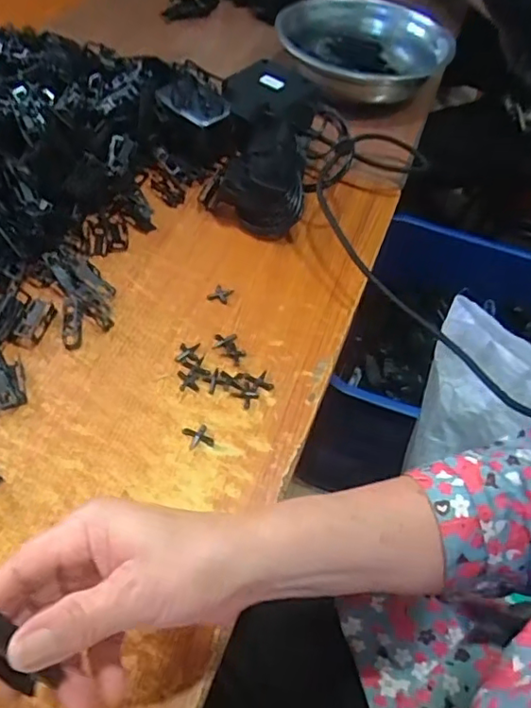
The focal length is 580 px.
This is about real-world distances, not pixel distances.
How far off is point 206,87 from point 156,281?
0.234 metres

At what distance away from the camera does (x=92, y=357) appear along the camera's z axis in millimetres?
446

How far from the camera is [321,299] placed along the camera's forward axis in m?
0.503

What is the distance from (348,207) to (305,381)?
0.223 m

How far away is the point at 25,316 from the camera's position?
0.457 meters

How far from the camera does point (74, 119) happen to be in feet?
1.752

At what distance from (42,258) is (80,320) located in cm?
7.2

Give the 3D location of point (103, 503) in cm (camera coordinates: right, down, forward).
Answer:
(-8.0, 7.4, 28.5)

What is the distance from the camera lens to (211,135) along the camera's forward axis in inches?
22.81

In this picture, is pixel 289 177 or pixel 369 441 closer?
pixel 289 177

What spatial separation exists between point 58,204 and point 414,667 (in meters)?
0.462

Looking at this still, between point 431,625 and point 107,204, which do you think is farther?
point 107,204

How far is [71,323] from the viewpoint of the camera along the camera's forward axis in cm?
45.5

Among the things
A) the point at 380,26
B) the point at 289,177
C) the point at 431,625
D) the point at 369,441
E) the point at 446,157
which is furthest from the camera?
the point at 446,157

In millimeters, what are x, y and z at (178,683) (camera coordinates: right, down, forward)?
(-48, 181, 316)

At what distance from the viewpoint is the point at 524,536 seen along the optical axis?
33.7cm

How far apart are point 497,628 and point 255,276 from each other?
330 millimetres

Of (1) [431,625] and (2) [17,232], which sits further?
(2) [17,232]

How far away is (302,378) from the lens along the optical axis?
0.453 m

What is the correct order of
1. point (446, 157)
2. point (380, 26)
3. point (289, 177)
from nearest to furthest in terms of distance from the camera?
1. point (289, 177)
2. point (380, 26)
3. point (446, 157)

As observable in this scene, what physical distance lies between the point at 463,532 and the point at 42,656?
22.7cm

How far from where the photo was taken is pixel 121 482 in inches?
15.17

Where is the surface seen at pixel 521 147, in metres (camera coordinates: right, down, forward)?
(0.414, -0.336, 0.965)
